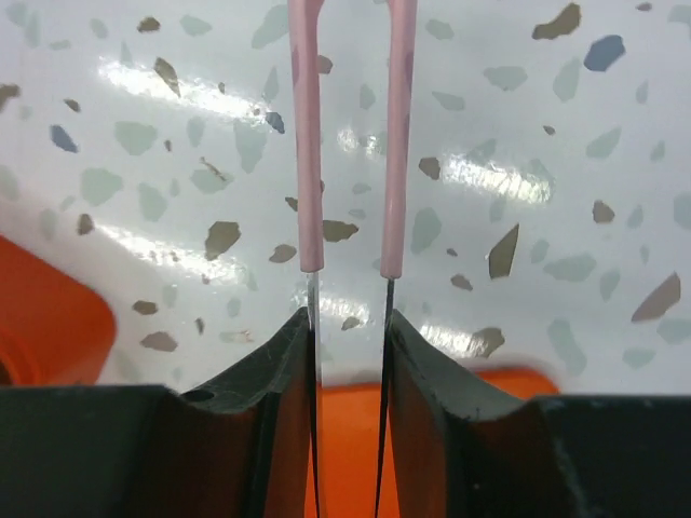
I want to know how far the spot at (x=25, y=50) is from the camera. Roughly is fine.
around 199 mm
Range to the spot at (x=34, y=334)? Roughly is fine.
around 183 mm
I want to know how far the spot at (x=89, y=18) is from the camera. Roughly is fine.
around 192 mm
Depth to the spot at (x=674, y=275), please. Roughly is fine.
around 191 mm
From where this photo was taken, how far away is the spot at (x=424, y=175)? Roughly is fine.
around 192 mm
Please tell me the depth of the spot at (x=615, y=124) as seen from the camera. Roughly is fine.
around 178 mm
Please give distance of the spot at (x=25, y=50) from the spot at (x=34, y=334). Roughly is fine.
around 134 mm
